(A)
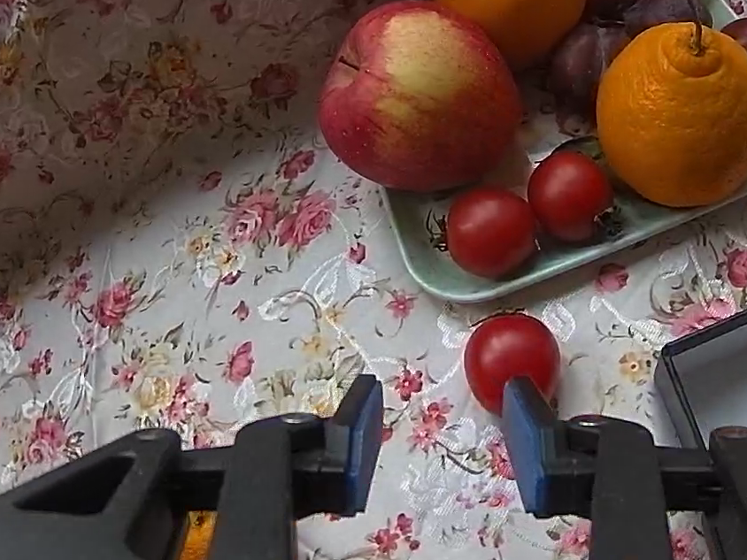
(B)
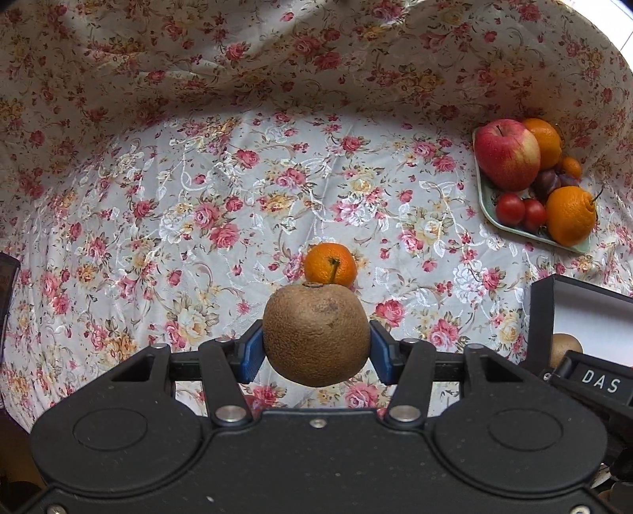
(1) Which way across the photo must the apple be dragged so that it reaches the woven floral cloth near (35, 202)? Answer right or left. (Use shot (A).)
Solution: left
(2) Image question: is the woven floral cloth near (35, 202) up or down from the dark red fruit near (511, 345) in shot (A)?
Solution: up
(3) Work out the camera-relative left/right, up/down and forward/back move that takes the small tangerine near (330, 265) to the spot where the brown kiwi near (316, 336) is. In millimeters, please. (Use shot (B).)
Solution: 10 to the left, 26 down and 112 back
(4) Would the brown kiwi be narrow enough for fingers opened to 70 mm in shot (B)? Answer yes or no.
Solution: Yes.
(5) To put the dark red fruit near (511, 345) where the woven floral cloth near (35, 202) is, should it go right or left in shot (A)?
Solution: left
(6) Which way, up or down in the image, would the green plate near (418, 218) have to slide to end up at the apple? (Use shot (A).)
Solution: up
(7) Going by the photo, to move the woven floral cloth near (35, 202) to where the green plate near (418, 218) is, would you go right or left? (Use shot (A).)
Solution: right
